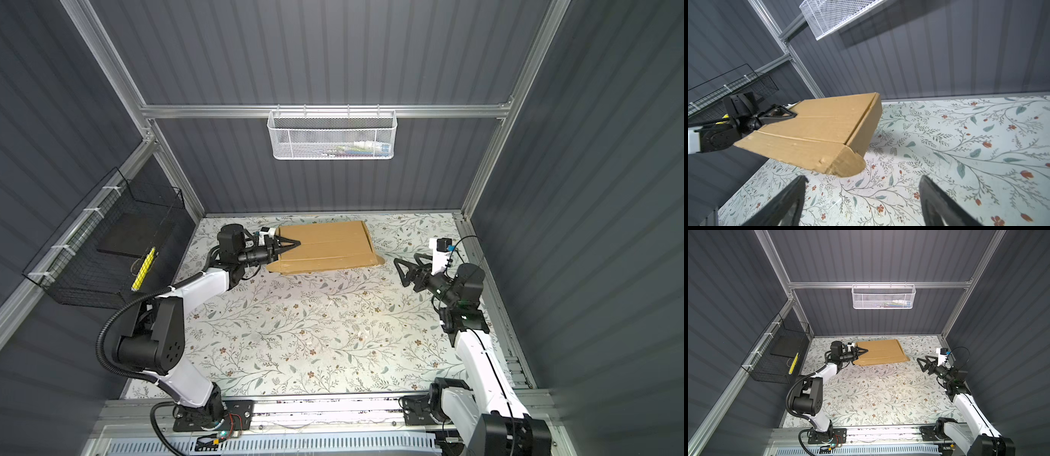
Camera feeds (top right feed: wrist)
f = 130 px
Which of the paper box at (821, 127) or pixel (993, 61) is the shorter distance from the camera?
the paper box at (821, 127)
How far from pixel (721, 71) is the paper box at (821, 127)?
around 27.7 in
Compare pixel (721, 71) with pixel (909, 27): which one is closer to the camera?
pixel (909, 27)
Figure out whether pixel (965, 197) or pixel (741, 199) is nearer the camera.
pixel (965, 197)
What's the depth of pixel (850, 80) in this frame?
around 28.7 in
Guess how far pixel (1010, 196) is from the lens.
around 9.0 in
